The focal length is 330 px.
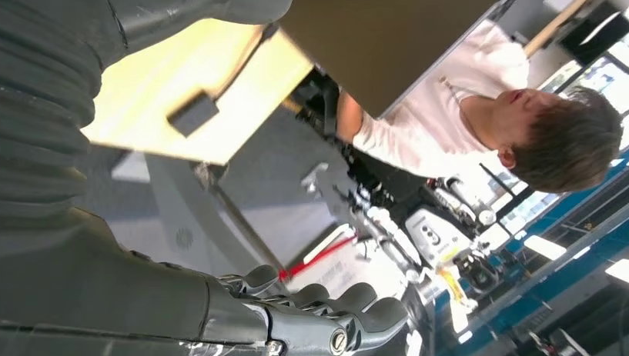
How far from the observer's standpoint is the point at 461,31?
0.852ft

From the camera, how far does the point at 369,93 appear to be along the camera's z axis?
295mm

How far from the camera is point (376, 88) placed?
29.1 centimetres

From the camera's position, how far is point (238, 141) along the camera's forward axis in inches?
23.08

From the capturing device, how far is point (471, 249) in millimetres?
1529
